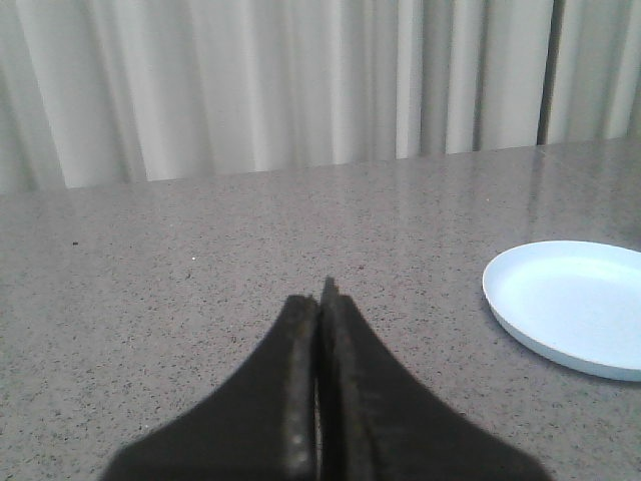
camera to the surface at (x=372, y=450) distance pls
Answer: approx. 6 cm
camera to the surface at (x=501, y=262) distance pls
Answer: approx. 47 cm
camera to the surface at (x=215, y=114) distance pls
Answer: approx. 79 cm
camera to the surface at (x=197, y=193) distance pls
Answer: approx. 74 cm
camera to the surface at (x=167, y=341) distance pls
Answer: approx. 42 cm
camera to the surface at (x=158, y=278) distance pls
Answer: approx. 52 cm
